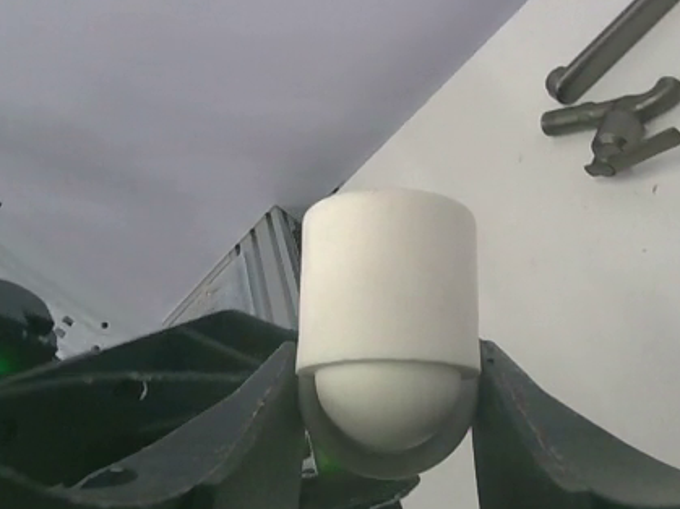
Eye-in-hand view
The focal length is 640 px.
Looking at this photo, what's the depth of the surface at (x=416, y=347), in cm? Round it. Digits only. 10
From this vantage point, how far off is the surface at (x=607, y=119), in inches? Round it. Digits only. 17
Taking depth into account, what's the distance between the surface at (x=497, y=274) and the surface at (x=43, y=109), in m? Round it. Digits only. 0.49
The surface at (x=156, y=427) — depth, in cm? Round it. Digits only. 19
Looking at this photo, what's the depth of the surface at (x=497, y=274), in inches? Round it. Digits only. 19
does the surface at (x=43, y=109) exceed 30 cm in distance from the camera yes
